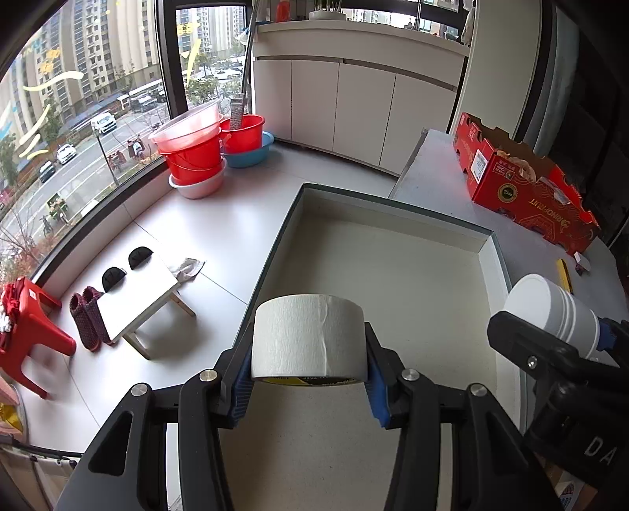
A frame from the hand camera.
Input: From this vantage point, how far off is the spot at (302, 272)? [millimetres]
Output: 196 millimetres
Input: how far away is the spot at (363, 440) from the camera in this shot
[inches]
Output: 4.8 inches
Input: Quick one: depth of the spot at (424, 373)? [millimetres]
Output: 147 millimetres
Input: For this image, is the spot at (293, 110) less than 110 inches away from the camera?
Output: Yes
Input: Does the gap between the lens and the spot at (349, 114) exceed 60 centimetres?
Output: Yes
